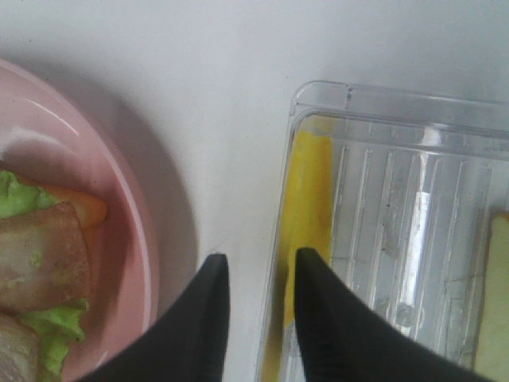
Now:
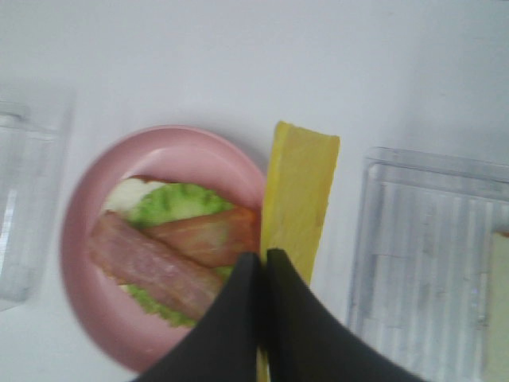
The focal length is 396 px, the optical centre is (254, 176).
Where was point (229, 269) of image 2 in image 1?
[58, 311]
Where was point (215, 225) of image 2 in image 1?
[21, 237]
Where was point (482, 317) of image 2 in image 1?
[467, 342]
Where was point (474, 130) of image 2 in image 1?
[470, 46]
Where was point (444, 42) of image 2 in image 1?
out of view
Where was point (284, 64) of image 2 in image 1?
out of view
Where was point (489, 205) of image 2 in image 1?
[487, 172]
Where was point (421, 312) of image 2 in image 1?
hidden
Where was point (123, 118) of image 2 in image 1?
out of view
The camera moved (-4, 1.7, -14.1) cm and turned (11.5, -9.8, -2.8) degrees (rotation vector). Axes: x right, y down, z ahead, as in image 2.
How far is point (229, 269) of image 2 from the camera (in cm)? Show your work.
Match in image 1: (58, 311)
Lens distortion: small
With the camera's turn undone = (58, 311) rotated by (-11.5, 9.8, 2.8) degrees = (115, 385)
Parallax in y = 385 - 269 = 116 px
Pixels from centre = 385 - 176 = 209 px
Depth = (focal length · move down - pixels from centre · move ahead) / parallax = (396 · 1.7 - 209 · (-14.1)) / 116 = (673.2 - (-2946.9)) / 116 = 3620.1 / 116 = 31.2 cm
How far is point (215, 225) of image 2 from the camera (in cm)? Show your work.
Match in image 1: (21, 237)
Lens distortion: small
With the camera's turn undone = (21, 237) rotated by (-11.5, 9.8, 2.8) degrees = (92, 304)
Parallax in x = 92 - 215 = -123 px
Pixels from centre = 92 - 254 = -162 px
Depth = (focal length · move right - pixels from centre · move ahead) / parallax = (396 · (-4) - (-162) · (-14.1)) / (-123) = (-1584 - 2284.2) / (-123) = -3868.2 / (-123) = 31.4 cm
